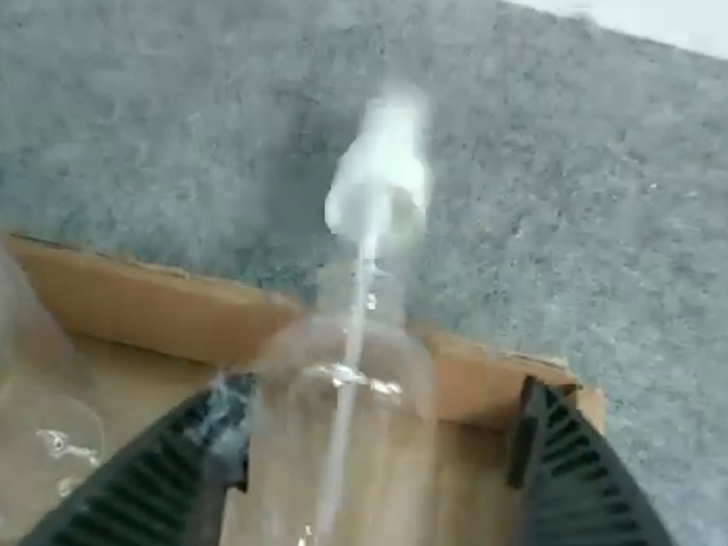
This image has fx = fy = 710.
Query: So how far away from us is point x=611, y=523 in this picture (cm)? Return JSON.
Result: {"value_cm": 9.1}
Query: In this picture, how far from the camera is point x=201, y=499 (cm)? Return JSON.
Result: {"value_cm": 9.7}
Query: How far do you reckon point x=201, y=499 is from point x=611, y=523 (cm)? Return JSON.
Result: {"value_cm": 5.4}
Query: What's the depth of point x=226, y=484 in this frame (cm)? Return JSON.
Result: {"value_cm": 10.8}
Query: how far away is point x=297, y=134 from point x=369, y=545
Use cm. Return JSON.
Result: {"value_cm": 12.5}
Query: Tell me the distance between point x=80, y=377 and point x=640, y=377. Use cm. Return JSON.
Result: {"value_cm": 15.2}
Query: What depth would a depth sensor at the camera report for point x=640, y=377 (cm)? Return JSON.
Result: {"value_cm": 20.2}
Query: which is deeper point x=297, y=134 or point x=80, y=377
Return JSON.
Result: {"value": "point x=297, y=134"}
